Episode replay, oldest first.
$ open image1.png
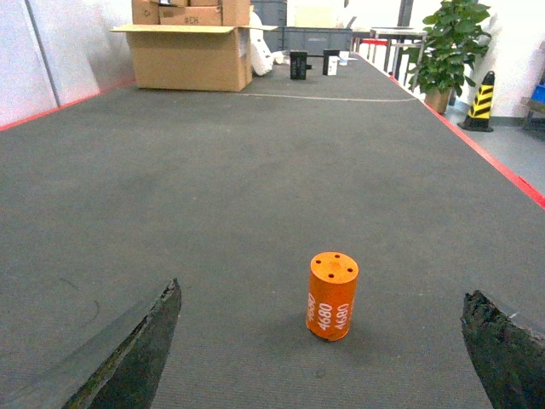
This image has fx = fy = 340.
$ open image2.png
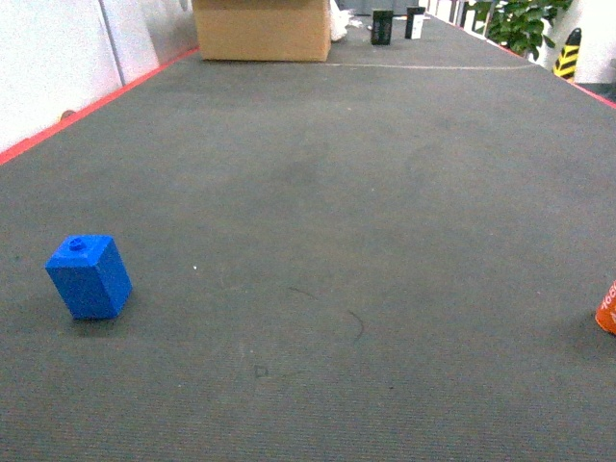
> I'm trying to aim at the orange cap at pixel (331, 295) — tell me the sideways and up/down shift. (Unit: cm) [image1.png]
3.7 cm right and 14.9 cm down to line up with the orange cap at pixel (331, 295).
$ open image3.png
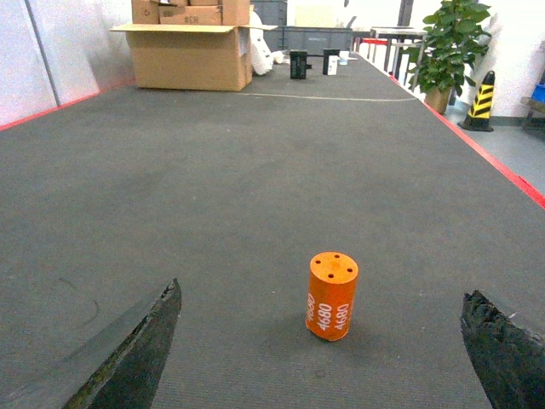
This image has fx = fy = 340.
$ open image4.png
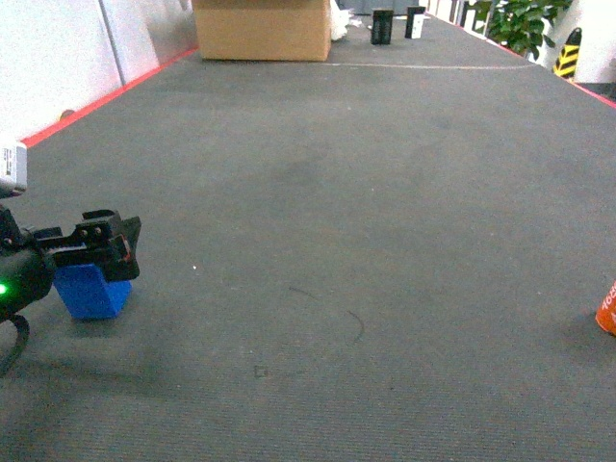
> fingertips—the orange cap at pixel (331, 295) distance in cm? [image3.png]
Looks like 21.7 cm.
